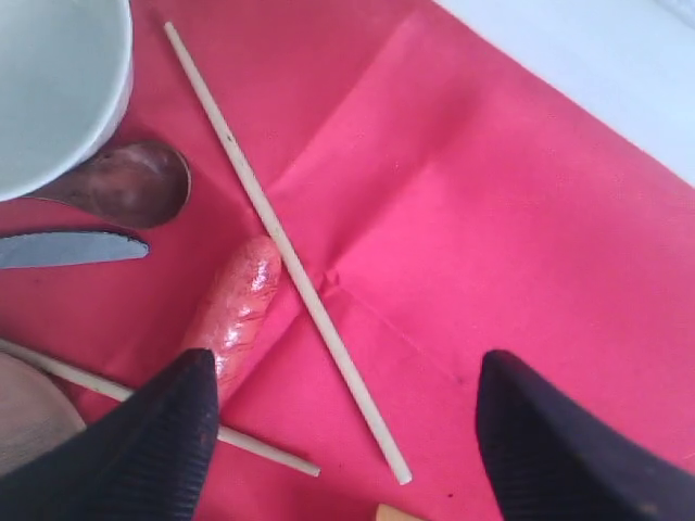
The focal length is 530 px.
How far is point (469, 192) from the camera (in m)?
0.244
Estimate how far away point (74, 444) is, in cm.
7.8
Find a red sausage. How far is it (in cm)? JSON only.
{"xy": [230, 314], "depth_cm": 22.6}
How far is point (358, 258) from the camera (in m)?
0.247
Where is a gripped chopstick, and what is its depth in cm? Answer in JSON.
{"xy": [333, 342], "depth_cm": 24.4}
